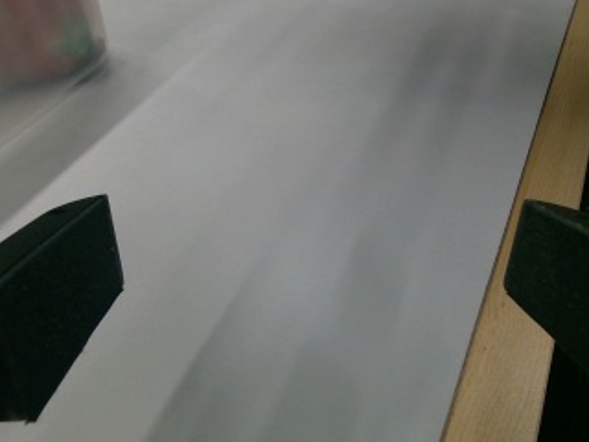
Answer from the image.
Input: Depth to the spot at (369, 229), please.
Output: 6.7 in.
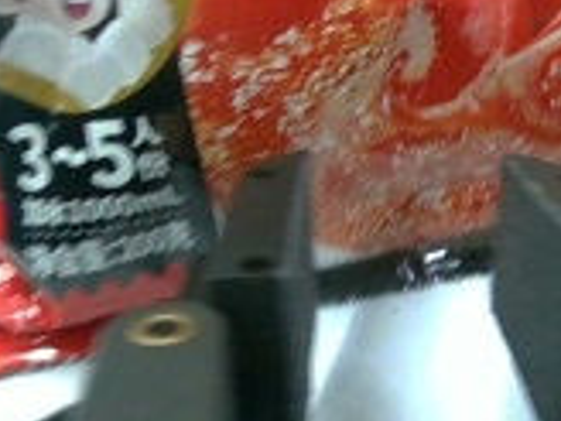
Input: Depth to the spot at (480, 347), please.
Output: 5.3 in.
